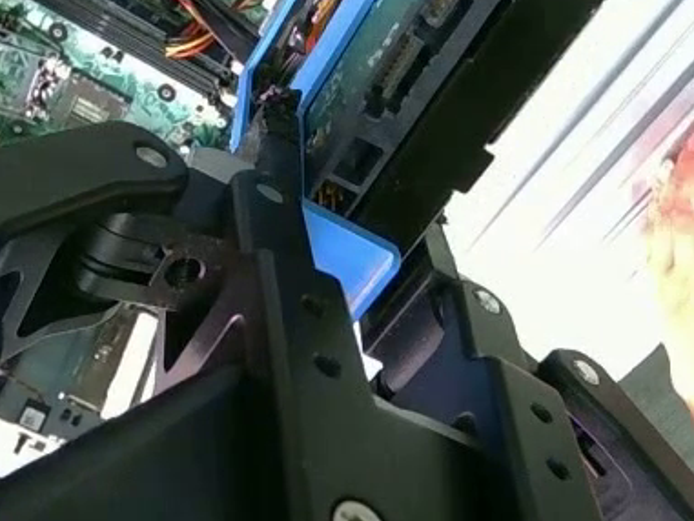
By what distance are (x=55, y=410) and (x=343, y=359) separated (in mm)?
390

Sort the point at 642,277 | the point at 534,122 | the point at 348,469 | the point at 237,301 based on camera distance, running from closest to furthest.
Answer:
the point at 348,469, the point at 237,301, the point at 534,122, the point at 642,277

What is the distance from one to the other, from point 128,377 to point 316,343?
423mm

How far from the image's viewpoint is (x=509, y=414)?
93 mm

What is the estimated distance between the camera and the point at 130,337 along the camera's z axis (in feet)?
1.653

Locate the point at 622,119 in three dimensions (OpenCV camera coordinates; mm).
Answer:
(176, -91, 478)

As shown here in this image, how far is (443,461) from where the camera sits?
0.087 meters

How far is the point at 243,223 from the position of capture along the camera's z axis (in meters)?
0.105

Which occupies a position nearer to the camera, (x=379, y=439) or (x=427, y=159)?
(x=379, y=439)

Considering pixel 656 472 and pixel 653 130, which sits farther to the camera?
pixel 653 130

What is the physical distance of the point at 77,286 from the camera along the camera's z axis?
0.333 ft

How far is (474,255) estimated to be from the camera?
1.750 feet

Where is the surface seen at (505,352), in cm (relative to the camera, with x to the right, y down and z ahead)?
(2.4, 1.4, 11.6)

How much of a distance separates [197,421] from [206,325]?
32 mm

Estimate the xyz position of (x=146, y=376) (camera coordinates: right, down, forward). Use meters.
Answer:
(-0.136, 0.078, 0.483)

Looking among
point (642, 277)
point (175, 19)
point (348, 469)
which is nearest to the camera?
point (348, 469)

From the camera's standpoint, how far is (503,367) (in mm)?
102

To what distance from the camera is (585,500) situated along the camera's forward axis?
0.281 feet

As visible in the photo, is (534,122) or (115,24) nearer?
(115,24)

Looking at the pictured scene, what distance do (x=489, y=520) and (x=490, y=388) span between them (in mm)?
20

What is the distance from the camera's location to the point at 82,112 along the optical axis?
17.70 inches

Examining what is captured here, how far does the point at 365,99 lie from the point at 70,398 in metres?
0.376
